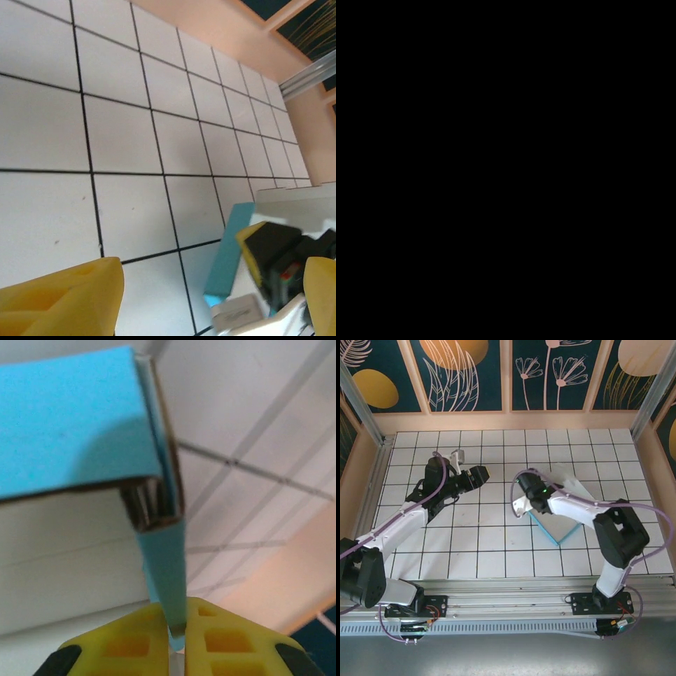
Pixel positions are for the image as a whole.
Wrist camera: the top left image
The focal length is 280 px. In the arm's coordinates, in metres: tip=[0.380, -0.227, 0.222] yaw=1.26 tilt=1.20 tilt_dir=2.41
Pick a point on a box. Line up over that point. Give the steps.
Box: pixel (322, 210)
Spot straight below the gripper: (19, 310)
Error right in the picture ≈ 0.260 m
Error up in the picture ≈ 0.121 m
Picture right, in the arm's axes = (cos(yaw), sin(yaw)) = (cos(1.26), sin(1.26)) = (0.306, 0.952)
Picture up, in the arm's axes = (-sin(yaw), cos(yaw)) = (-0.952, 0.306)
Move = error right * picture right + error up * picture up = 0.260 * (0.306, 0.952) + 0.121 * (-0.952, 0.306) = (-0.036, 0.285) m
New position = tip + move = (0.380, -0.227) + (-0.036, 0.285) = (0.344, 0.058) m
Distance to move = sqrt((-0.036)^2 + 0.285^2) = 0.287 m
Already lined up (within 0.02 m)? 0.287 >= 0.02, so no
